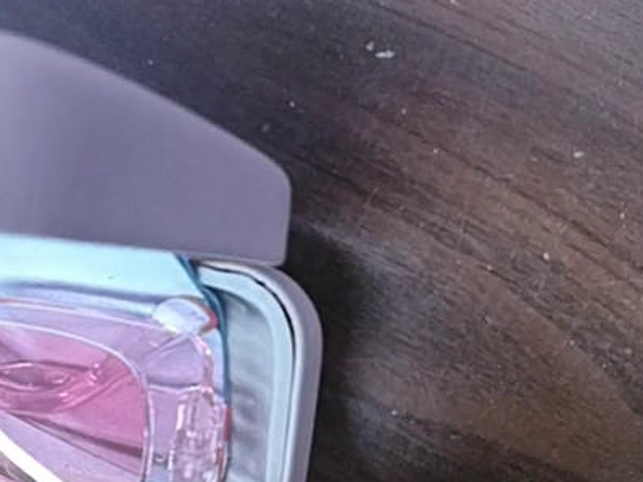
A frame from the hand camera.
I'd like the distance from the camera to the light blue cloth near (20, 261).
9.6 centimeters
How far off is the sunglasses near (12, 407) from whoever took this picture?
9.9 centimeters
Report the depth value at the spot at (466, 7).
10.3 centimeters
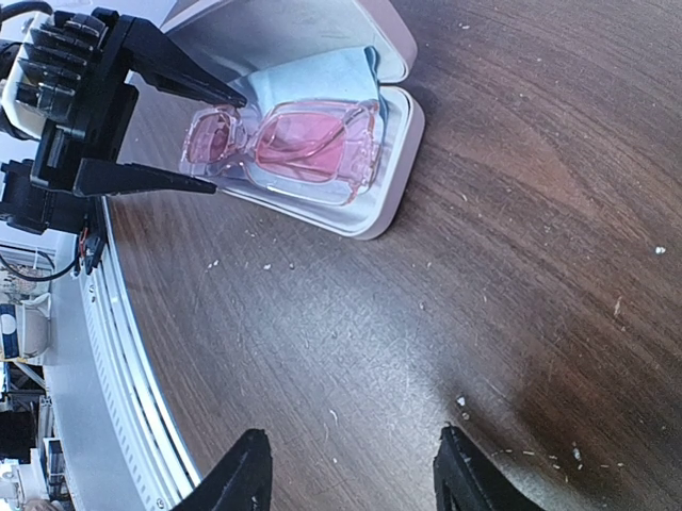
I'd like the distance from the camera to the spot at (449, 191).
14.0 centimeters
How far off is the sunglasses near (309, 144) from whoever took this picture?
16.9 centimeters
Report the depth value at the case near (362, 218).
14.9 centimeters
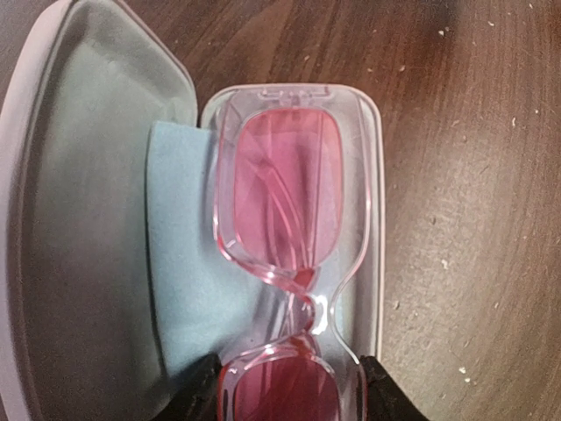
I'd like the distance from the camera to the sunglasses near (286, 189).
10.1 centimeters
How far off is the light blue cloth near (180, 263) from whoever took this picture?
8.9 centimeters
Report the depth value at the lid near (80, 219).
5.8 centimeters
